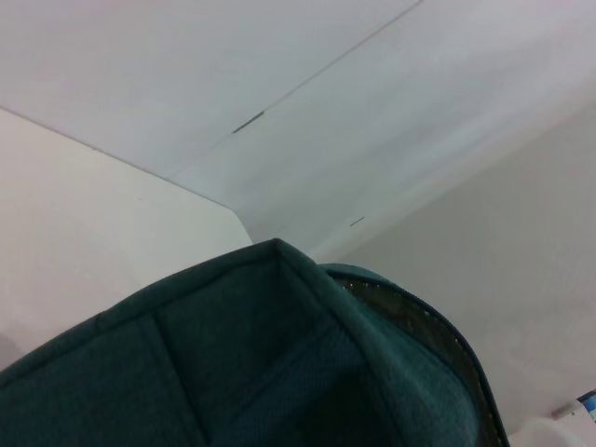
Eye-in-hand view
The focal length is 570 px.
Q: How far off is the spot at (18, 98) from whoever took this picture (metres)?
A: 0.445 metres
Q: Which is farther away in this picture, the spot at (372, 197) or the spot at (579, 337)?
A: the spot at (579, 337)
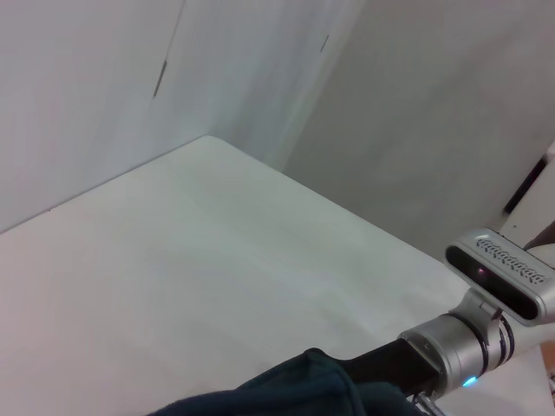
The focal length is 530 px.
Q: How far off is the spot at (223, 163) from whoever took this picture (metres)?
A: 0.786 metres
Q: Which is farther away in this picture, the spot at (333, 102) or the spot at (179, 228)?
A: the spot at (333, 102)
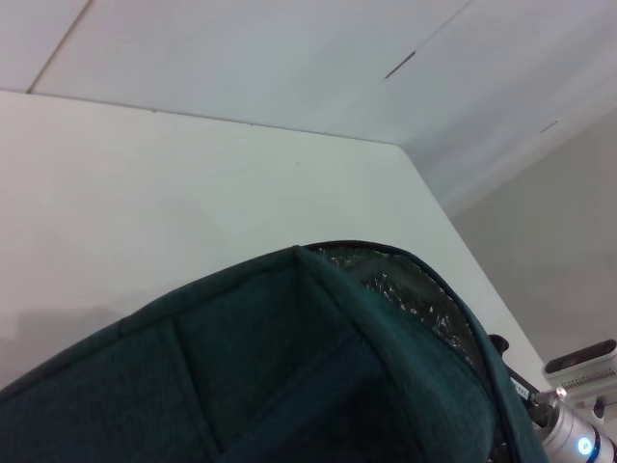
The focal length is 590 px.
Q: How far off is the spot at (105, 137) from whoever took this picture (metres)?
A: 0.447 metres
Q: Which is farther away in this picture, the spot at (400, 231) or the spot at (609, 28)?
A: the spot at (609, 28)
